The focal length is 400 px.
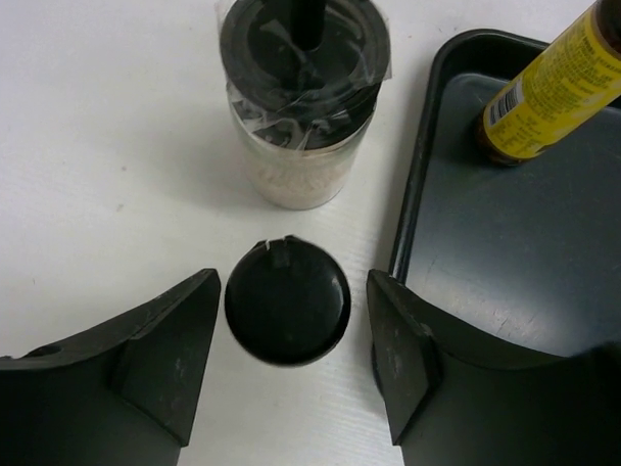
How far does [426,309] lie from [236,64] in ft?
0.337

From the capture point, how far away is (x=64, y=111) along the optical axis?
9.63 inches

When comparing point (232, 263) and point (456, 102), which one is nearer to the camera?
point (232, 263)

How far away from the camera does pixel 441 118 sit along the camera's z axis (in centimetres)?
26.0

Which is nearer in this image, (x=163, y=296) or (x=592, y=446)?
(x=592, y=446)

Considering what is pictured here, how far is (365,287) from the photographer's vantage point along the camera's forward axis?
0.767ft

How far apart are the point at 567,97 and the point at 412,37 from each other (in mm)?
122

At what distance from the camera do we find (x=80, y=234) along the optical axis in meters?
0.229

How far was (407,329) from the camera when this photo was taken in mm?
87

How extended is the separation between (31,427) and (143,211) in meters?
0.197

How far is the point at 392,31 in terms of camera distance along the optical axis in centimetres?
27.2

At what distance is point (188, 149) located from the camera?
9.63 inches

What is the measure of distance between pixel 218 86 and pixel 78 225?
121 mm

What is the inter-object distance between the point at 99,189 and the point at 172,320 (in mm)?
174

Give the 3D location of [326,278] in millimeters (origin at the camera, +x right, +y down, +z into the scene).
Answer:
(5, 14, 126)

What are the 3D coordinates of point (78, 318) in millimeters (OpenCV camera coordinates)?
(-131, 48, 220)

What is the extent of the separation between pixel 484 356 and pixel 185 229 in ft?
0.647

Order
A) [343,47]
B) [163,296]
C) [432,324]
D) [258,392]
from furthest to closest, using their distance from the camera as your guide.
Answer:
[258,392] > [343,47] > [163,296] > [432,324]

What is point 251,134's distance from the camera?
158 mm

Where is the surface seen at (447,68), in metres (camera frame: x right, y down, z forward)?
(0.088, -0.105, 0.254)

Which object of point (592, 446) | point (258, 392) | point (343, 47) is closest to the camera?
point (592, 446)

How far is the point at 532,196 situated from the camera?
0.827 ft

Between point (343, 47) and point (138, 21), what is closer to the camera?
point (343, 47)
